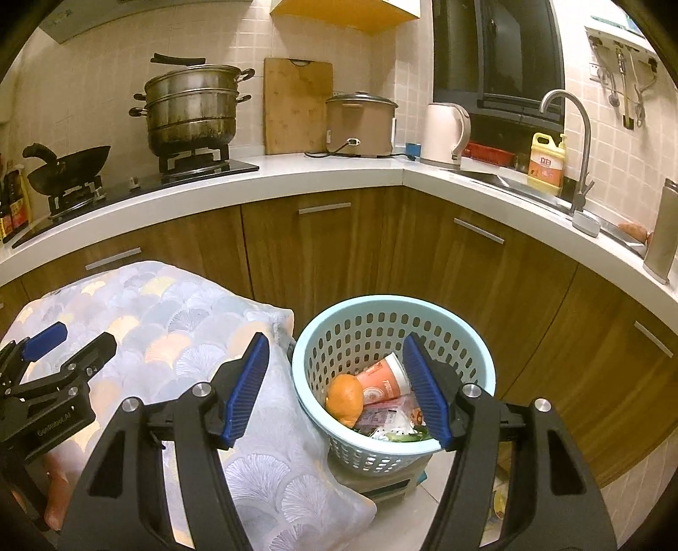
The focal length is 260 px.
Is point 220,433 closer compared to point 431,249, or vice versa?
point 220,433

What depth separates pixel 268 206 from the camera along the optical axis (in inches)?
21.15

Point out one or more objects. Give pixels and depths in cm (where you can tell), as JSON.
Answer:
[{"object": "orange-and-white paper cup", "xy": [383, 379], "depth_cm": 42.0}, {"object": "tap", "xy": [586, 141]}, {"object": "rice cooker", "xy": [360, 125], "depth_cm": 78.5}, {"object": "light blue perforated basket", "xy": [393, 309], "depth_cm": 43.0}, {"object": "wok", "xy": [68, 168]}, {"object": "kettle", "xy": [446, 133], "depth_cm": 74.5}]

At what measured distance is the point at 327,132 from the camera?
0.871m

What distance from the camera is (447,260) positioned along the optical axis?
25.38 inches

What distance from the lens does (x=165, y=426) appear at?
5.9cm

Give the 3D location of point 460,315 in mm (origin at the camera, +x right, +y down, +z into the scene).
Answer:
(329, 106, 641)

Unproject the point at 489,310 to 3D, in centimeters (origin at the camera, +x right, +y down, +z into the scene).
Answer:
(36.8, 8.3, 55.5)

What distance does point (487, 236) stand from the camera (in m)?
0.511

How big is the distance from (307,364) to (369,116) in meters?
0.808

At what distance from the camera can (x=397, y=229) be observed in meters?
0.775

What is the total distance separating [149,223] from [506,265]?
2.440ft

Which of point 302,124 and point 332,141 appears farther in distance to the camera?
point 302,124

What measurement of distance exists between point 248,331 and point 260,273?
355mm

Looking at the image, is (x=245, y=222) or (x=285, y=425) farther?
(x=245, y=222)

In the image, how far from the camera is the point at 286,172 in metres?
0.522

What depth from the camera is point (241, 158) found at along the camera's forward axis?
913mm

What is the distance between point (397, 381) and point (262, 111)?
105.9 centimetres
